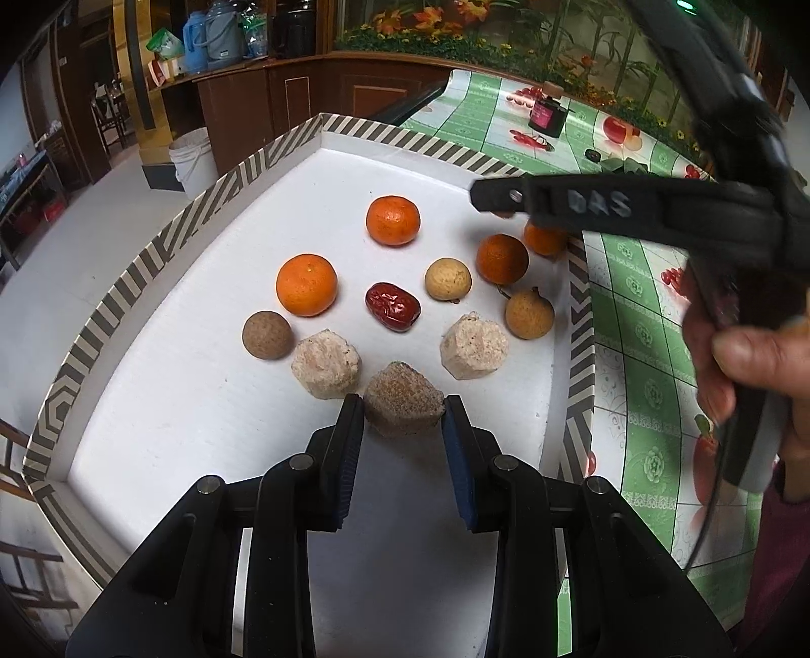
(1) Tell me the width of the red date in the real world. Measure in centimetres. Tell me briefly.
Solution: Around 1.9 cm across.
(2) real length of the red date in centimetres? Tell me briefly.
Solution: I make the red date about 2.7 cm.
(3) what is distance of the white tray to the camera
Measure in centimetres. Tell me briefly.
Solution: I'd estimate 11.5 cm.
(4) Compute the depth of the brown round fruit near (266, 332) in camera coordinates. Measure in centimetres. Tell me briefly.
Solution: 12.6 cm, roughly.
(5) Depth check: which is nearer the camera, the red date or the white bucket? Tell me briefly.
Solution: The red date, it seems.
